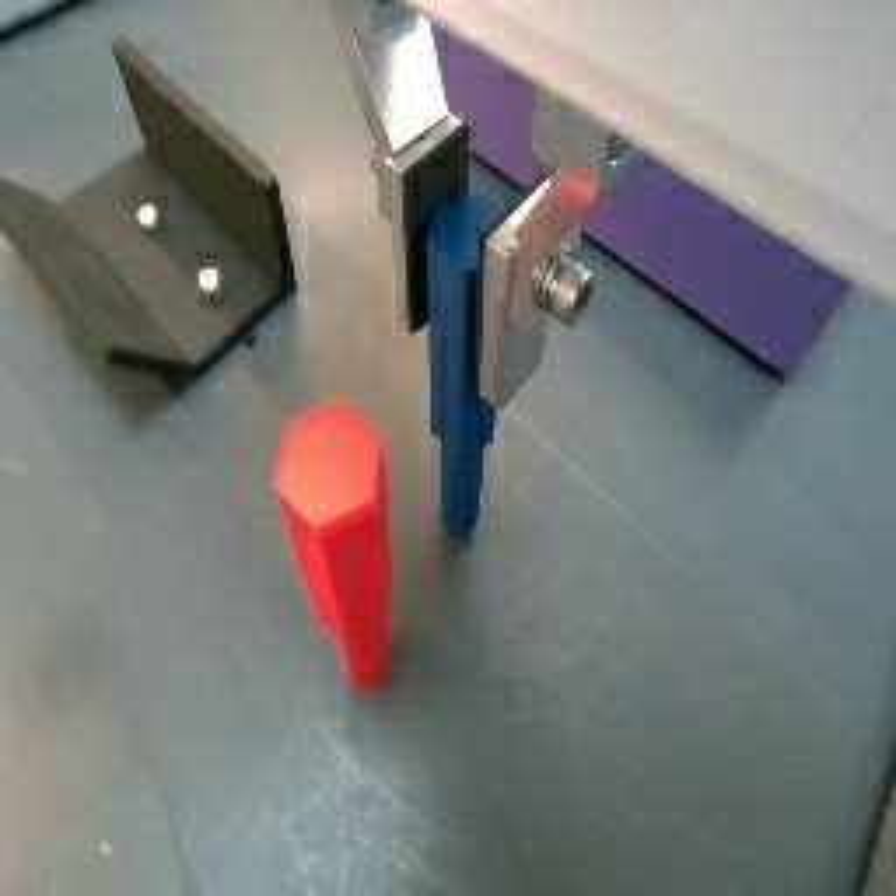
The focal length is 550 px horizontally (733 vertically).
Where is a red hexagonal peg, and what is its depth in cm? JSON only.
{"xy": [344, 526], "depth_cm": 10.6}
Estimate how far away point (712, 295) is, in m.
0.251
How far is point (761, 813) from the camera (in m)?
0.176
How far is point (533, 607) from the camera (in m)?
0.203
